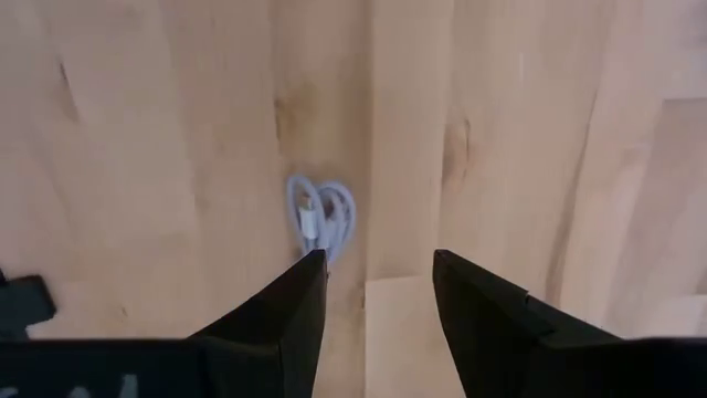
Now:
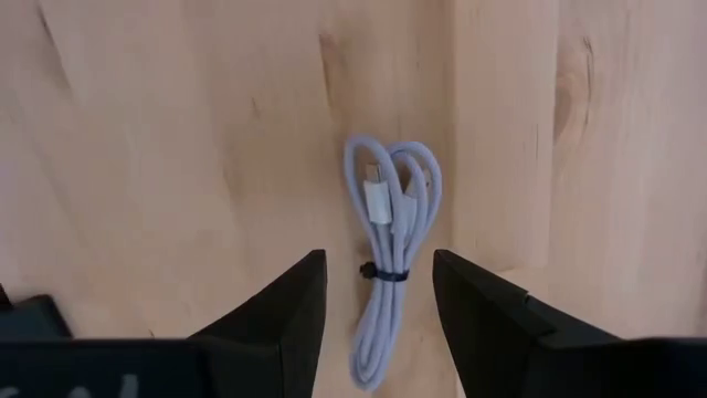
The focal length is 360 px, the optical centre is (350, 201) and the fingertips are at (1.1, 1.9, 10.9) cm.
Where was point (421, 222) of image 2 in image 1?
[339, 239]
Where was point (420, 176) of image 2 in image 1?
[339, 208]
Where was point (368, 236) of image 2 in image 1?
[300, 244]
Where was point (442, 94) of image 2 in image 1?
[362, 148]
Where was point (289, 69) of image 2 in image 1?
[250, 120]
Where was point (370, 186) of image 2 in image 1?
[304, 212]
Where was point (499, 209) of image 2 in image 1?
[401, 231]
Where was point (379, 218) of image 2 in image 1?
[309, 234]
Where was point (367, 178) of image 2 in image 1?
[302, 205]
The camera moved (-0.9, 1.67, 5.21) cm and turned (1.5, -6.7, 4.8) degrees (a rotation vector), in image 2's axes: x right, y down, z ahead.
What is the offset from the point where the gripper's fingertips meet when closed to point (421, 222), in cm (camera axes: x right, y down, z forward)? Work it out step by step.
In image 1: (339, 239)
Lens distortion: small
Corrected for the turn = (339, 239) rotated by (-1.5, 6.7, -4.8) degrees = (385, 248)
Shift in x = 385 − 421 = -36 px
Pixels from centre = 385 − 350 = 35 px
Depth = (focal length × move right − pixels from centre × move ahead) ÷ shift = (360 × (-0.9) − 35 × 5.21) ÷ (-36) = (-324 − 182.35) ÷ (-36) = -506.35 ÷ (-36) = 14.1 cm
Right of the camera = (x − centre x) × depth ÷ focal length = (421 − 350) × 14.1 ÷ 360 = 2.8 cm
Down from the camera = (y − centre y) × depth ÷ focal length = (222 − 201) × 14.1 ÷ 360 = 0.8 cm
Offset = (right, down, depth) − fingertips = (2.8, 0.8, 14.1) − (1.1, 1.9, 10.9) = (1.7, -1.1, 3.2) cm
Between the fingers? no
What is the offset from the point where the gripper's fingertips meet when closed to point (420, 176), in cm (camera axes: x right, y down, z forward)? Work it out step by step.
In image 1: (339, 208)
Lens distortion: small
Corrected for the turn = (339, 208) rotated by (-1.5, 6.7, -4.8) degrees = (382, 217)
Shift in y = 217 − 176 = 41 px
Pixels from centre = 217 − 201 = 16 px
Depth = (focal length × move down − pixels from centre × move ahead) ÷ shift = (360 × 1.67 − 16 × 5.21) ÷ 41 = (601.2 − 83.36) ÷ 41 = 517.84 ÷ 41 = 12.6 cm
Right of the camera = (x − centre x) × depth ÷ focal length = (420 − 350) × 12.6 ÷ 360 = 2.5 cm
Down from the camera = (y − centre y) × depth ÷ focal length = (176 − 201) × 12.6 ÷ 360 = -0.9 cm
Offset = (right, down, depth) − fingertips = (2.5, -0.9, 12.6) − (1.1, 1.9, 10.9) = (1.4, -2.8, 1.7) cm
Between the fingers? no
